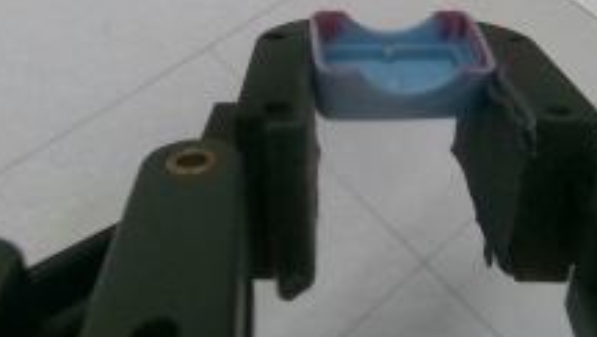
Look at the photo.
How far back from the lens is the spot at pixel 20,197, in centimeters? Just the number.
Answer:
16.2
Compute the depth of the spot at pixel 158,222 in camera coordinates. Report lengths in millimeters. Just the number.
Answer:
69
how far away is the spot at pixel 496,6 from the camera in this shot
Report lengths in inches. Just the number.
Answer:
7.3
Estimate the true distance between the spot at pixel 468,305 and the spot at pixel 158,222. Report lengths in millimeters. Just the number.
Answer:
93
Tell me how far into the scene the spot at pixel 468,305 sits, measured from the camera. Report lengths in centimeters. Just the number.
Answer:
13.9
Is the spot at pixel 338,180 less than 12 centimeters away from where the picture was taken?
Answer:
Nope.
